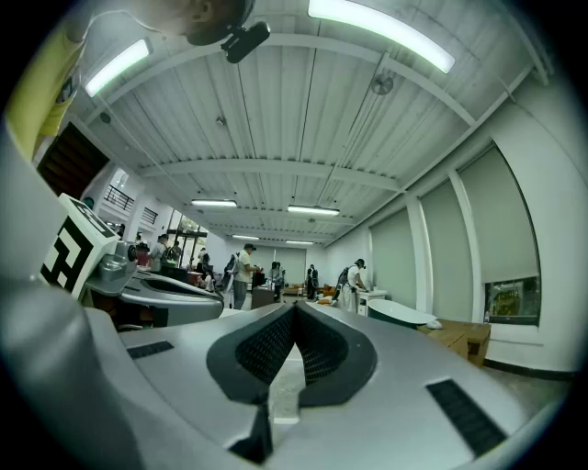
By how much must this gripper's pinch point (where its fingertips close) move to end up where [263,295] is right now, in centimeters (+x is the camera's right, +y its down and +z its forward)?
(-65.1, 123.6, 262.3)

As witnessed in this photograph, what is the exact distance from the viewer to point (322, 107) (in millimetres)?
1262

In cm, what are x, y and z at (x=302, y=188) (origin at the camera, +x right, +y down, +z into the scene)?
(17.1, -96.1, 287.5)

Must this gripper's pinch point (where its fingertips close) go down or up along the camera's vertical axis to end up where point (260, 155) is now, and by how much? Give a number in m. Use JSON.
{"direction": "up", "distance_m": 1.324}

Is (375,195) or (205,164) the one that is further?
(375,195)

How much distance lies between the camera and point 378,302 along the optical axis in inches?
89.59

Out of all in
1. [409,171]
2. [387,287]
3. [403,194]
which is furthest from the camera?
[387,287]

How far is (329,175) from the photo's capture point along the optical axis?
211.8 centimetres

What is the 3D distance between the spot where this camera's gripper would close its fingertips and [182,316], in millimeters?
97

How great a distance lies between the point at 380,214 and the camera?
310.8 centimetres

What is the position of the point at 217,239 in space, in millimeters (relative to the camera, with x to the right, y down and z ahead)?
(-3069, 219, 5094)

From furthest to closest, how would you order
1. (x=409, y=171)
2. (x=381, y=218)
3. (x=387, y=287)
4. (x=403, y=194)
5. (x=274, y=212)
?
(x=274, y=212) → (x=381, y=218) → (x=387, y=287) → (x=403, y=194) → (x=409, y=171)

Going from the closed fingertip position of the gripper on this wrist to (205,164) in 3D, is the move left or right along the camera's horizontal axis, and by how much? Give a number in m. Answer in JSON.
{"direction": "left", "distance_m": 1.555}

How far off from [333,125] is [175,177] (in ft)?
10.91

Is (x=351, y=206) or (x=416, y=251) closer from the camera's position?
(x=416, y=251)

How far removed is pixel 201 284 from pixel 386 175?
6.00 m

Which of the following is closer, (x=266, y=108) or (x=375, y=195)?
(x=266, y=108)

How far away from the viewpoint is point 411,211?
2162 millimetres

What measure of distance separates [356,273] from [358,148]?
97.38 inches

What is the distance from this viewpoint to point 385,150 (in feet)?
5.54

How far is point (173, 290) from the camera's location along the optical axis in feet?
0.43

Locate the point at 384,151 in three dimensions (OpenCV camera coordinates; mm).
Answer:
(1362, -1256, 1709)

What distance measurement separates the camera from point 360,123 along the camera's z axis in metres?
1.37

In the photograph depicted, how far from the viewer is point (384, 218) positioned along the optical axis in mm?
3110

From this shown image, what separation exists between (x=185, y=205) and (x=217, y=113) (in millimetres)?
3451

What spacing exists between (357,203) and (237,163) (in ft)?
9.28

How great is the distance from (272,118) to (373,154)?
1.57 meters
